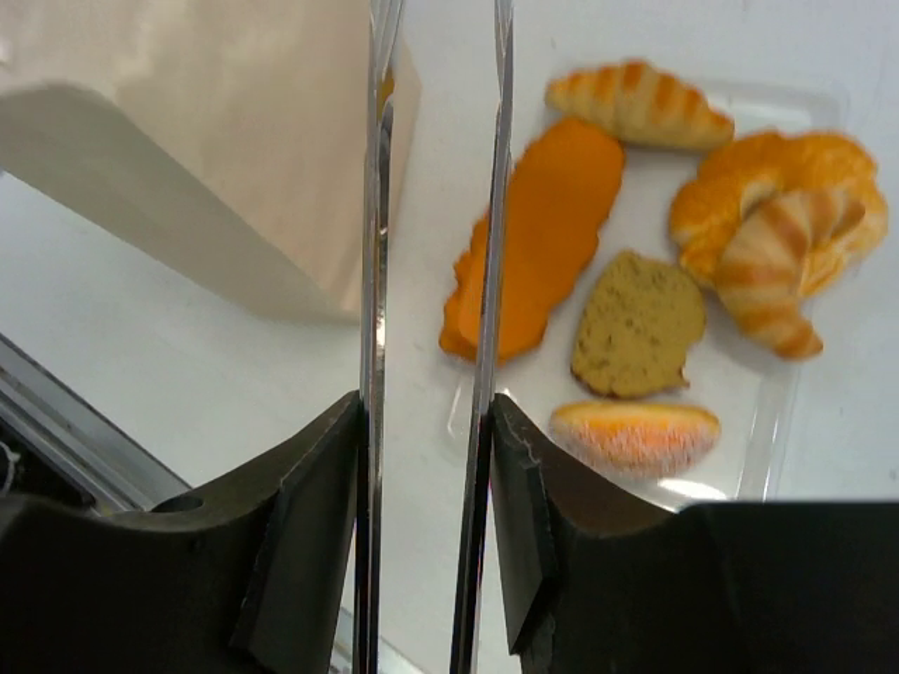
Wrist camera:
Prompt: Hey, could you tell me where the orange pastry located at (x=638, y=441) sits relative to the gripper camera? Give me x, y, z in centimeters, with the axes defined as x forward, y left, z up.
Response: 36.2, -12.4, -6.3

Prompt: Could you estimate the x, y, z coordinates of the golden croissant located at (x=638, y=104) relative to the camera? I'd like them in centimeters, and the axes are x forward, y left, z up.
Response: 43.1, -14.9, 19.0

